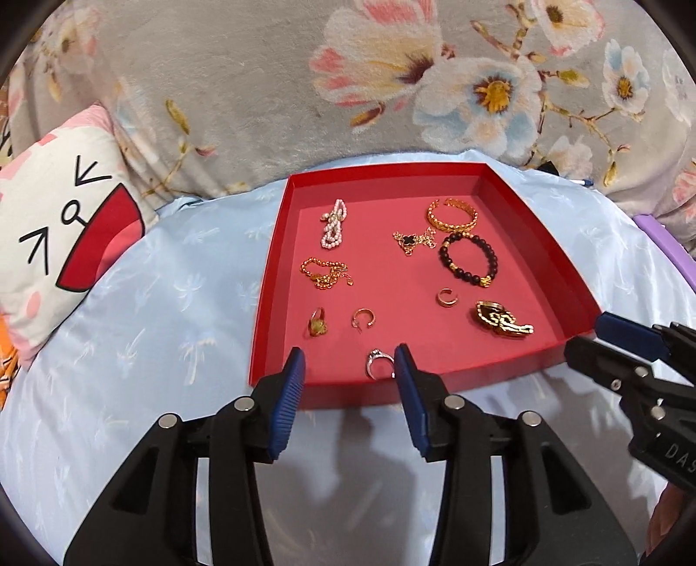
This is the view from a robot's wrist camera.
what is distance of the spot at column 163, row 296 to the camera
a. 24 cm
b. 42 cm
c. 14 cm
d. 8 cm
-> a.
Next: the spot at column 486, row 374 or the spot at column 258, row 97, which is closer to the camera?
a. the spot at column 258, row 97
b. the spot at column 486, row 374
-> b.
From this vantage point, how far off is the spot at column 372, row 167?
a. 44 cm
b. 28 cm
-> b.
